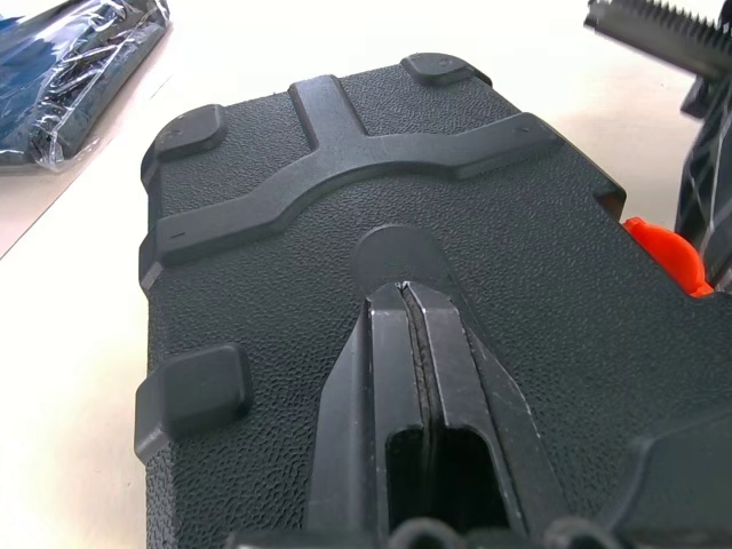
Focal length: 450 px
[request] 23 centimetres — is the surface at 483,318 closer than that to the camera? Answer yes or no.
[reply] Yes
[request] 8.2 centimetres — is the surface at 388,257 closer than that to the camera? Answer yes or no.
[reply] No
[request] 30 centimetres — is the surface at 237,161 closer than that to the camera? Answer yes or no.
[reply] Yes
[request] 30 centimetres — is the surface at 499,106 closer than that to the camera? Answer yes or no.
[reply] Yes
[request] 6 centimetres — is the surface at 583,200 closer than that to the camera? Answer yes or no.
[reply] No
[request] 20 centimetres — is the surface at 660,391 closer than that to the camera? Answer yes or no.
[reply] Yes
